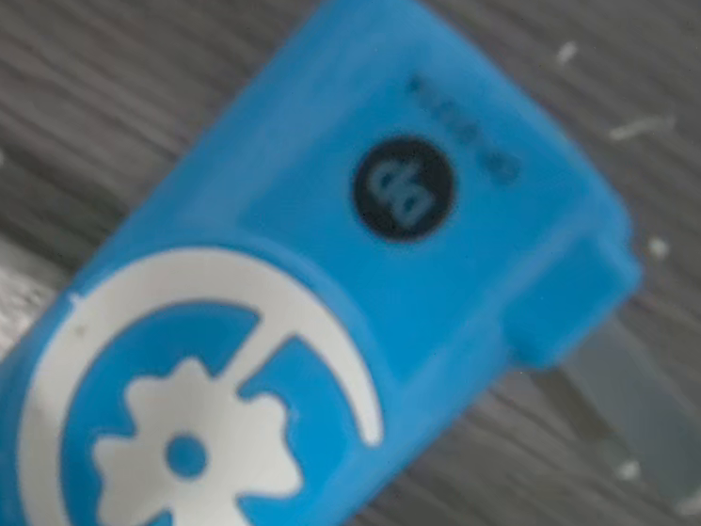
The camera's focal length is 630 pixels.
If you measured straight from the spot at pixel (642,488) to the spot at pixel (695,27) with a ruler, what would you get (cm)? Best guess: 5 centimeters.
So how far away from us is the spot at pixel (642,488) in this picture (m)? I'd say 0.09 meters.
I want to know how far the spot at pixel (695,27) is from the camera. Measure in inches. 3 inches, roughly.
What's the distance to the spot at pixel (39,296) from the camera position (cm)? 8 centimeters or so.
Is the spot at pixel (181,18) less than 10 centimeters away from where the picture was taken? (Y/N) Y
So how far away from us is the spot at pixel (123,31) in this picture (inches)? About 3 inches from the camera.
